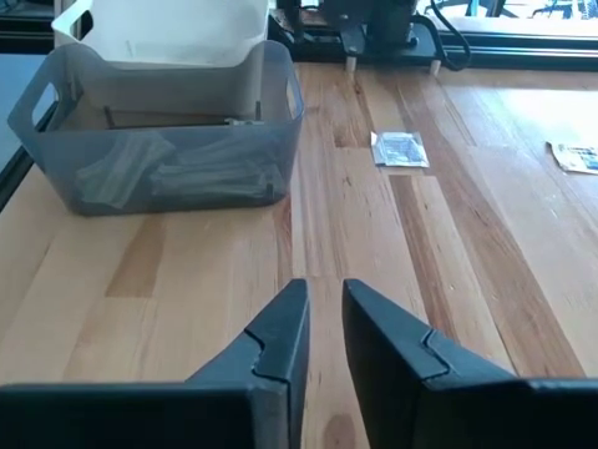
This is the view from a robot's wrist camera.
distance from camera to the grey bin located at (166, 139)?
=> Around 10.6 in
